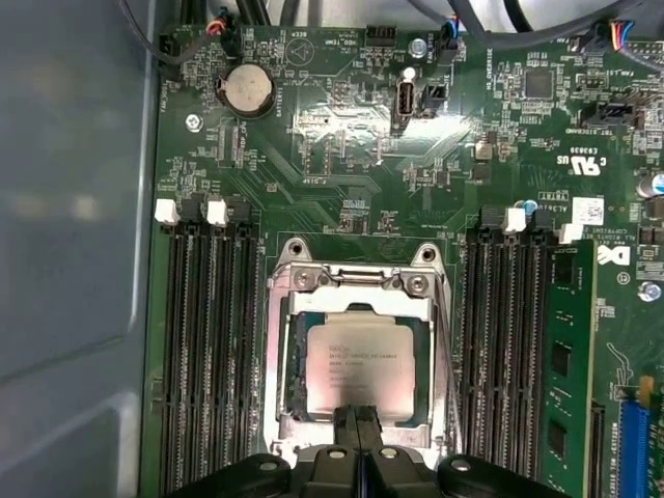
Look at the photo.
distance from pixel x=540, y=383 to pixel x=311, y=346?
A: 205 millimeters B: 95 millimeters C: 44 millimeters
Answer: B
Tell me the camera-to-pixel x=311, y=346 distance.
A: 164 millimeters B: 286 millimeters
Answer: A
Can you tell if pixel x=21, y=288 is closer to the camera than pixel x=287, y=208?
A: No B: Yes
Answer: B
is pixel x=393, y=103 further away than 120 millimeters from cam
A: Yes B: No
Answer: A
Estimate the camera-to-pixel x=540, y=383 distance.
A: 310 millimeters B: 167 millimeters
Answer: B
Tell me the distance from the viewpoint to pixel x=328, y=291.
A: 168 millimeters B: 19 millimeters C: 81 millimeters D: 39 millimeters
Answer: A
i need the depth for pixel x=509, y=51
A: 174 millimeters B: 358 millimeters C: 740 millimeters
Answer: A
